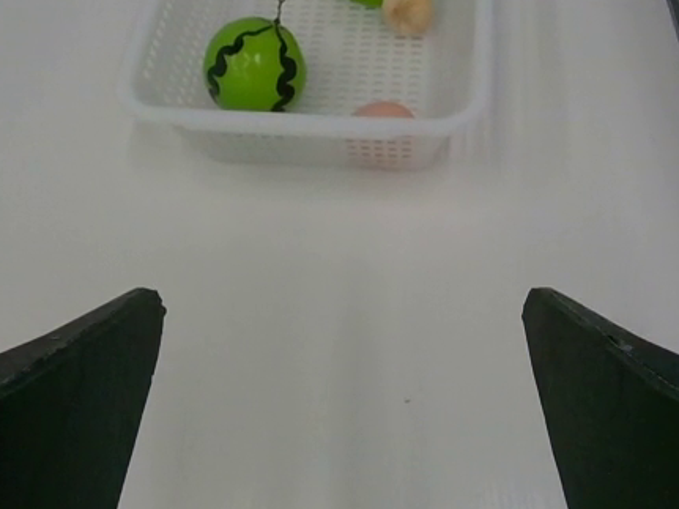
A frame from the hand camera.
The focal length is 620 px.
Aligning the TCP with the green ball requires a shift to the left.
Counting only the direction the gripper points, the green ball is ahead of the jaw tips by 0.305 metres.
